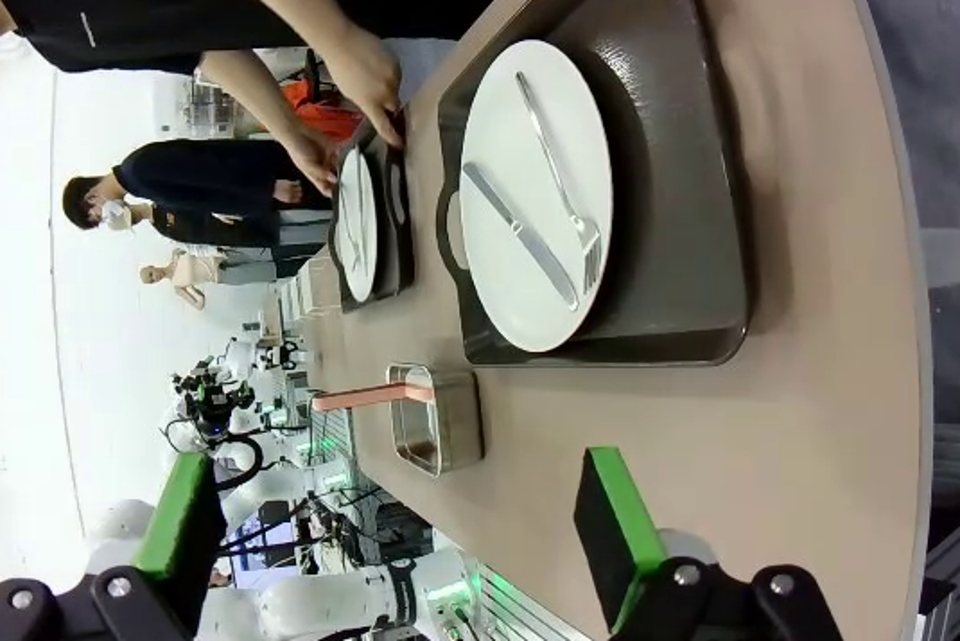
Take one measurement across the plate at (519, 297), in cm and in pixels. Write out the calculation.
Actual size ~ 25.4 cm
Edge pixels: (536, 42), (536, 351)
Size in pixels = 351 - 42 = 309 px
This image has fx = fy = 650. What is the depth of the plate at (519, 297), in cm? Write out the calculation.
Depth = focal length * actual size / size in pixels = 650 * 25.4 / 309 = 53.4 cm
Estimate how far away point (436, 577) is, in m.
1.127
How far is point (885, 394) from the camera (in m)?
0.249
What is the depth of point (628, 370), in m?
0.454
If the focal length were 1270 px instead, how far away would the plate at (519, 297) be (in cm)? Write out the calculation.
Depth = focal length * actual size / size in pixels = 1270 * 25.4 / 309 = 104.4 cm
